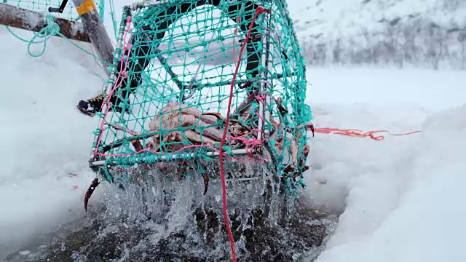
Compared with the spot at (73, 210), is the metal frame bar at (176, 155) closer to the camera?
Yes
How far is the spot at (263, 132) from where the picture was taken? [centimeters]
The depth is 157.3 centimeters.
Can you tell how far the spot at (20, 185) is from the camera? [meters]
The spot at (20, 185) sits about 2.155 meters away.
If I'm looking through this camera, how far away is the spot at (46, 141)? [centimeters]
I'd estimate 247.8 centimeters.
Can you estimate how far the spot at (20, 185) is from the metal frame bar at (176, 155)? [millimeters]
Roughly 1066 millimeters in a straight line.
